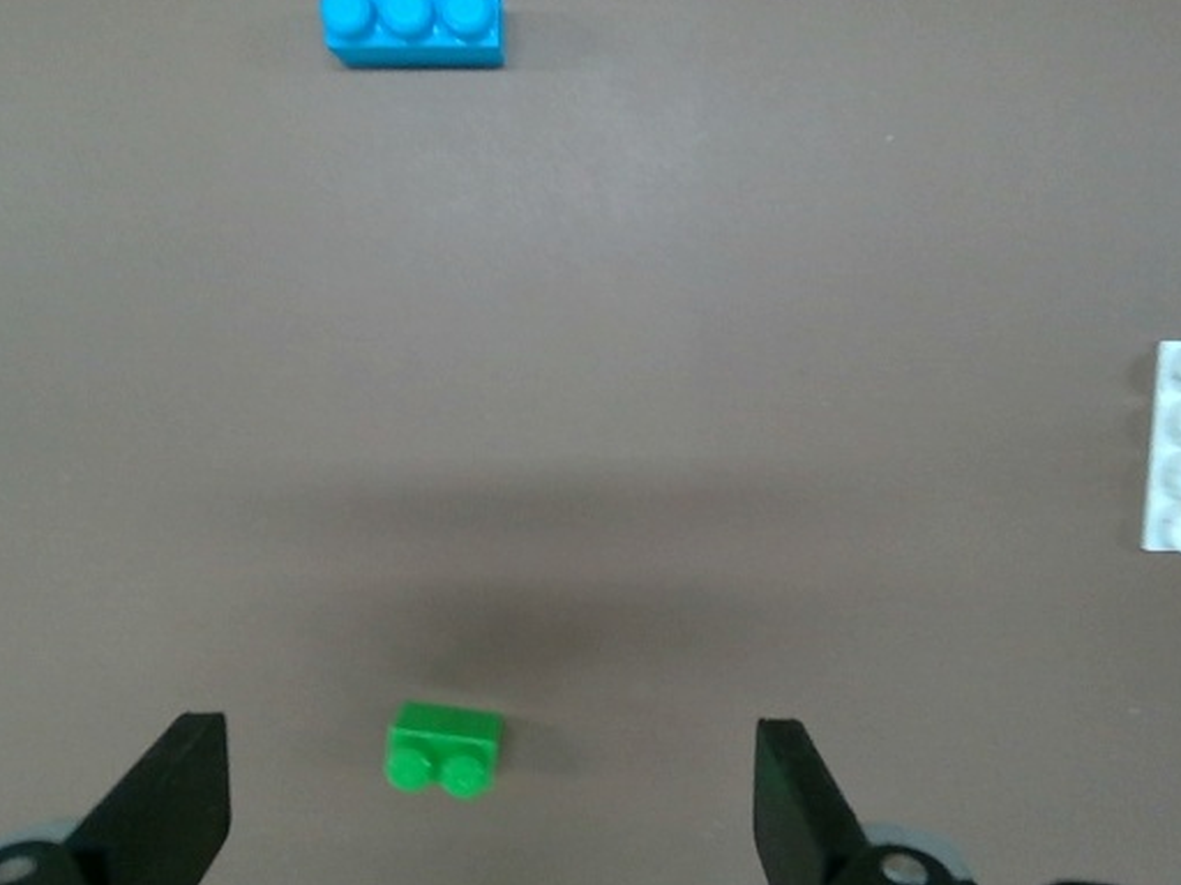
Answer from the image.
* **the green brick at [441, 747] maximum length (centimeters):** 7
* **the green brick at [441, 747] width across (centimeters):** 5
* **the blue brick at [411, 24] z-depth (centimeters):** 47
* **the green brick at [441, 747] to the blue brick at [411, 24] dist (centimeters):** 41
